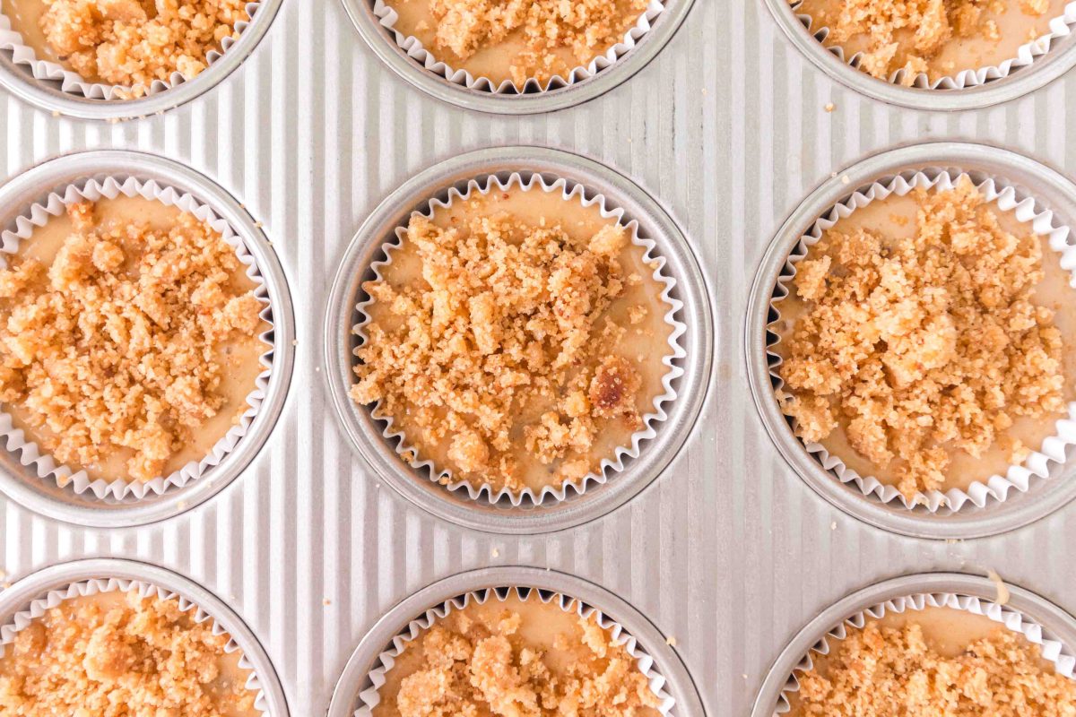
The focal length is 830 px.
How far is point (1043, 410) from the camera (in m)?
0.164
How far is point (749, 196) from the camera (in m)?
0.163
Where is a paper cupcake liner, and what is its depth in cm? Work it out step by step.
Pixel: (646, 420)
Opposite edges: (533, 505), (553, 182)
Span in the image = √((553 − 533)² + (505 − 182)²) = 324 px
Physical span ≈ 6.5 cm
Distance from the camera = focal length × physical span ÷ span in the image = 830 × 6.5 ÷ 324 = 16.7 cm
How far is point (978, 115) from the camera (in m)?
0.162
